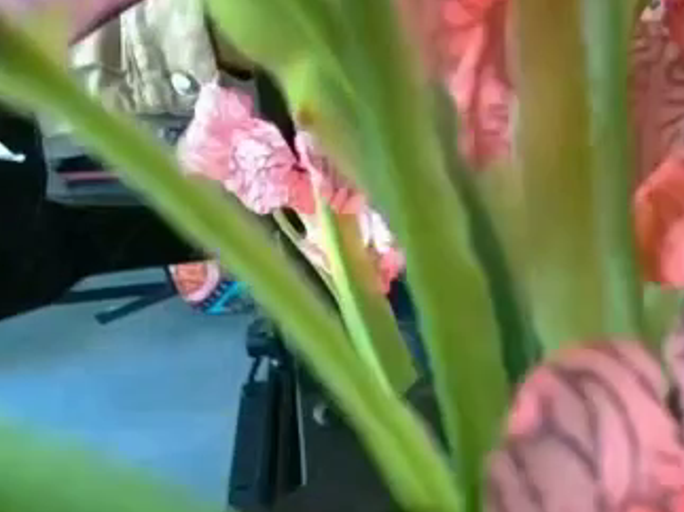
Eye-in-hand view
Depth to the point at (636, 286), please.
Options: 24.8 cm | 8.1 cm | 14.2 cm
8.1 cm
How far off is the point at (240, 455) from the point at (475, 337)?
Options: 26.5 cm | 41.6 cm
41.6 cm
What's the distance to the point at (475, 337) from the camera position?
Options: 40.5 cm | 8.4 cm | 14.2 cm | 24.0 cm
8.4 cm
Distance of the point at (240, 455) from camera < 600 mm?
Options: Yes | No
Yes
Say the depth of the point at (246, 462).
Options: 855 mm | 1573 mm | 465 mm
465 mm
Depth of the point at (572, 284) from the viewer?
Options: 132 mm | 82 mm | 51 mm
82 mm
